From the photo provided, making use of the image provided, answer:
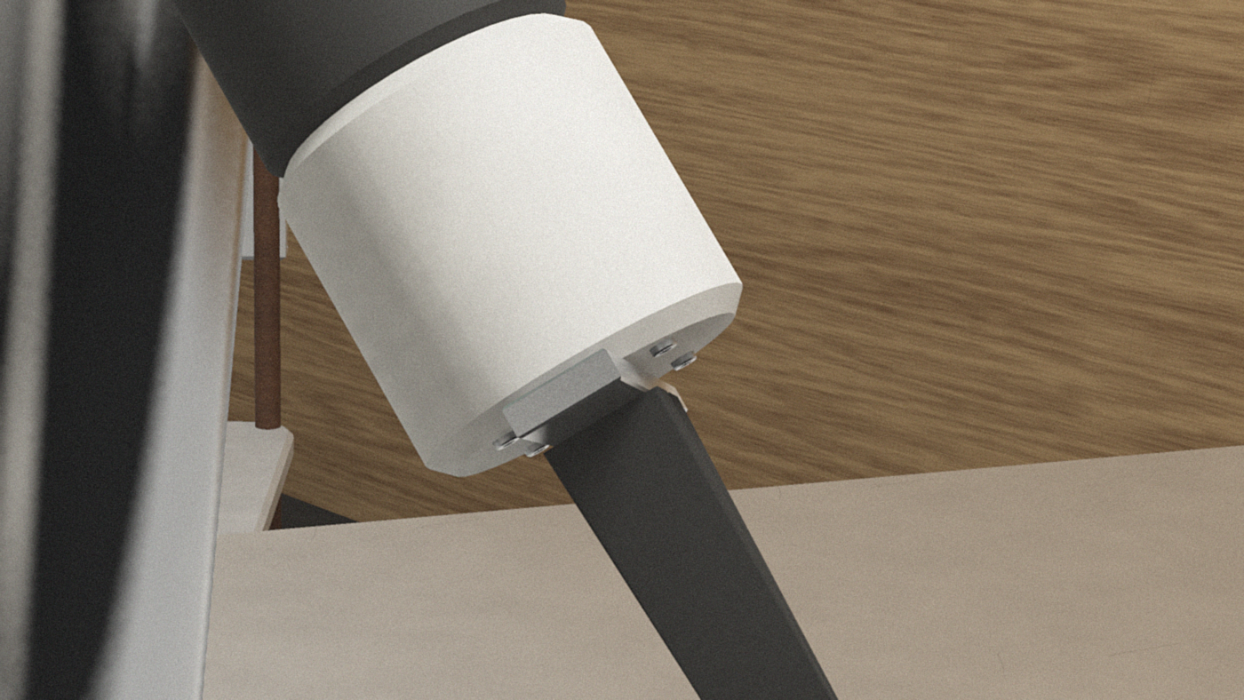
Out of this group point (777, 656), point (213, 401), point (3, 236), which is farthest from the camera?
point (213, 401)

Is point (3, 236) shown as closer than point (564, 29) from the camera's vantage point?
No

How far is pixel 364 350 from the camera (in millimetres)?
482

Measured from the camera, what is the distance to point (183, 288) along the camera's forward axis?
24.86 inches

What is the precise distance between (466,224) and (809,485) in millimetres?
1188

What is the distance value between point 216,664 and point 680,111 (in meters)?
2.18

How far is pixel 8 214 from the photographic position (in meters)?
0.61

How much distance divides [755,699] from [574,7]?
3.12m

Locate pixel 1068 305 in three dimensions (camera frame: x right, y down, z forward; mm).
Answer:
(508, -51, 3079)

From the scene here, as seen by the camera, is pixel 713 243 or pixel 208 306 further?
pixel 208 306

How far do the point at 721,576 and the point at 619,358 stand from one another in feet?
0.15

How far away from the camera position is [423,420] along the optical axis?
473mm

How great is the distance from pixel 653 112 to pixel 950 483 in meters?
1.88

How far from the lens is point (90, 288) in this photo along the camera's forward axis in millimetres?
618

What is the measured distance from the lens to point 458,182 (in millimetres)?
461

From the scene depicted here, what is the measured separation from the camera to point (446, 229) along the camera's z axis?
461 mm

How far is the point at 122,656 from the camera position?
0.66 m

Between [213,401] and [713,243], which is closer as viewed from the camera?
[713,243]

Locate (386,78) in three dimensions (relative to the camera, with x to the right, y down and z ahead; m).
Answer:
(-0.041, -0.047, 0.467)

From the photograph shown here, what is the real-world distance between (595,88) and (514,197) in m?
0.03

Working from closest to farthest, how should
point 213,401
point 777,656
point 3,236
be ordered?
point 777,656, point 3,236, point 213,401

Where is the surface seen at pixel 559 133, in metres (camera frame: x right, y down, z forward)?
(-0.011, -0.037, 0.466)

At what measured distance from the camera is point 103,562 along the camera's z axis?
648 mm
